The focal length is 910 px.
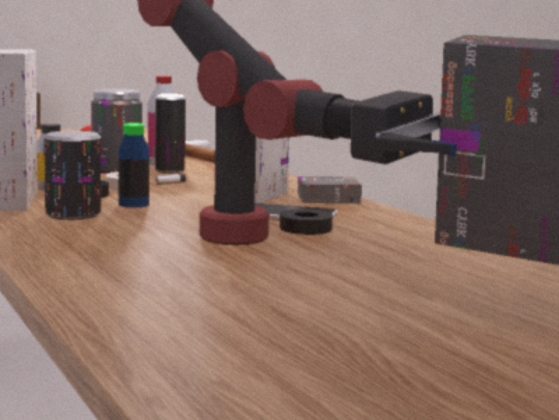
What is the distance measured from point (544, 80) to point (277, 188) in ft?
2.098

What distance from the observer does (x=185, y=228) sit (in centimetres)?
116.5

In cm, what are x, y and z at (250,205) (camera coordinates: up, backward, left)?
(0.6, -110.2, 3.5)

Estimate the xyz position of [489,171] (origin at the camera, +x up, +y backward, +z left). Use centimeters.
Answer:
(3.6, -84.7, -19.4)

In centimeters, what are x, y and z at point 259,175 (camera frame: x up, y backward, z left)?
(5.0, -132.6, 3.0)

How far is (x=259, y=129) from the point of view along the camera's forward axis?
39.82 inches

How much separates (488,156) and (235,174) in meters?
0.343

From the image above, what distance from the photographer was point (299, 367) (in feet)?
2.328

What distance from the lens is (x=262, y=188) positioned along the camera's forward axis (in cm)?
133.9

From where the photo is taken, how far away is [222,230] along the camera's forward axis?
1.081 metres

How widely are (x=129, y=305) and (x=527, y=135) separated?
39.4cm

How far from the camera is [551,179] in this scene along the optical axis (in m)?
0.821

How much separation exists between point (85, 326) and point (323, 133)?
34.0 centimetres

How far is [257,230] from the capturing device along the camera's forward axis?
109.1cm

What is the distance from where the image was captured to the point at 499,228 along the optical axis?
85.8 cm

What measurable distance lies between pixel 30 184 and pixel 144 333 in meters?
0.575

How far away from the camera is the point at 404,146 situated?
2.835 feet
